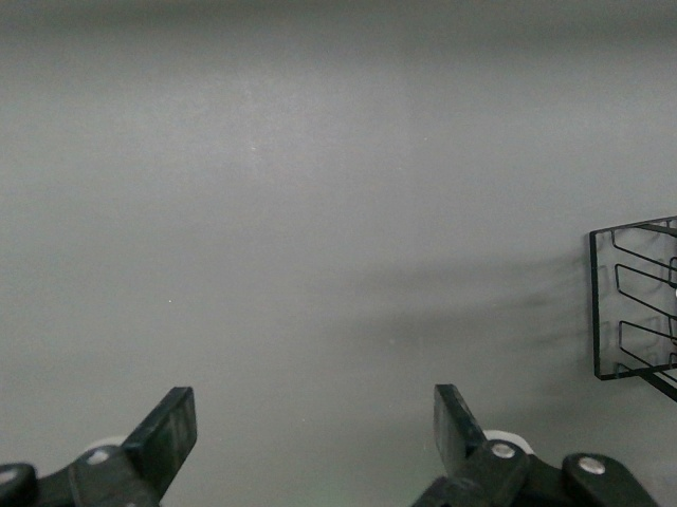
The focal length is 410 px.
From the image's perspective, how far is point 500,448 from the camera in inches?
4.14

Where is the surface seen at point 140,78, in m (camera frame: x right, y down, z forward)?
(-0.267, -0.238, 0.538)

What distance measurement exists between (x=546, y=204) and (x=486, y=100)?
6.50 inches

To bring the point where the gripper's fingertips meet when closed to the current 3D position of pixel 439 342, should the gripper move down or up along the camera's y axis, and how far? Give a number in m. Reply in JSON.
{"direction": "down", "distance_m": 0.063}

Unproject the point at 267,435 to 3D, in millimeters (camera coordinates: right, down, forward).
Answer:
(-116, 276, 633)

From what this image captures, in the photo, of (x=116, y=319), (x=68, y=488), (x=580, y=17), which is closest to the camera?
(x=68, y=488)

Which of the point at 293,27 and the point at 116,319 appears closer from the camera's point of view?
the point at 293,27

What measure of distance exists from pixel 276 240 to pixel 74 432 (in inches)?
17.49

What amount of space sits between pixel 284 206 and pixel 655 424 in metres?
0.65

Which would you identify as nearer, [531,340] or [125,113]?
[125,113]

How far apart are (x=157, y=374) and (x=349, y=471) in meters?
0.33

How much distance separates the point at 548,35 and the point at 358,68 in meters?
0.25

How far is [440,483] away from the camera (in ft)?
0.28

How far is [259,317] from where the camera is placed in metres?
0.60

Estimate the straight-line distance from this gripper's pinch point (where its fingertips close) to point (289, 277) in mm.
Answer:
428

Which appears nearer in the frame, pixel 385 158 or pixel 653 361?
pixel 385 158

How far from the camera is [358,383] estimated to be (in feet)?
2.02

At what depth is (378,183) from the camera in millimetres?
562

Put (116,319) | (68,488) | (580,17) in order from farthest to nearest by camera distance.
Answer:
(116,319) → (580,17) → (68,488)

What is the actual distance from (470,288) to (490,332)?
0.241ft

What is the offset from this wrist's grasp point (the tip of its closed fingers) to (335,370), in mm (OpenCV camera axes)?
(1, 105, 448)

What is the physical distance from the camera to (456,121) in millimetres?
546

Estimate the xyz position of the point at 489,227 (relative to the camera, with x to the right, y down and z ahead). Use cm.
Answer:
(20.6, -4.3, 57.2)

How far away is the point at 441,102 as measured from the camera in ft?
1.78

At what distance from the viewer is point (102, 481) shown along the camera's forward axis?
0.10 meters

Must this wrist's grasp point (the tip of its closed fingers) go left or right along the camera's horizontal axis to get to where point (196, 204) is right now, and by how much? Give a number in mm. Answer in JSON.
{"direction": "left", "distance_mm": 192}

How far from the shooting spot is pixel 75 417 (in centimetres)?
62.9
